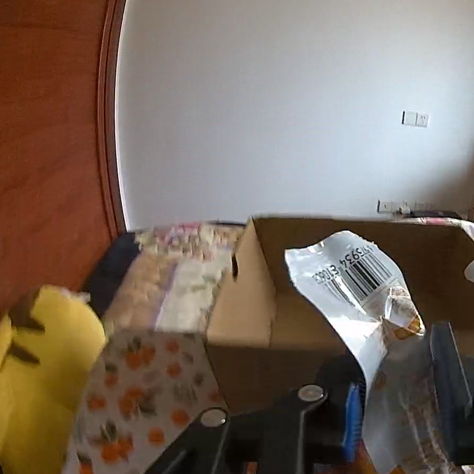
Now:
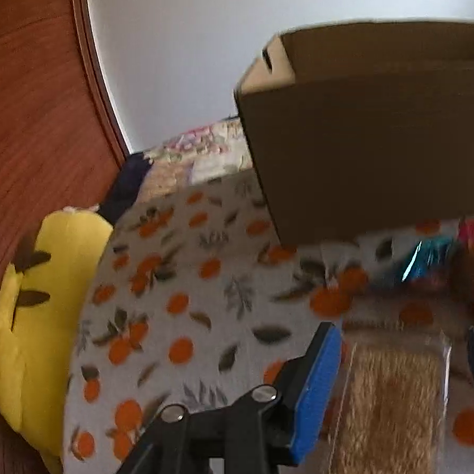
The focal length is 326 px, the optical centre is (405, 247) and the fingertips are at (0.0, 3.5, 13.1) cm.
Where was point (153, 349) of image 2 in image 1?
[136, 463]
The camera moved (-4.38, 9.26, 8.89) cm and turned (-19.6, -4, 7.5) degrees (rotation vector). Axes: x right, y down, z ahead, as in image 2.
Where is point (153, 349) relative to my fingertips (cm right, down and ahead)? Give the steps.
Match in image 1: (136, 463)
Lens distortion: too large to triangulate
Depth ≈ 16.3 cm
Right of the camera ≈ -17.1 cm
Down from the camera ≈ 6.9 cm
From the fingertips = (right, down, depth) - fingertips = (-17.1, 6.9, 16.3) - (0.0, 3.5, 13.1) = (-17.1, 3.4, 3.2) cm
Between the fingers? no
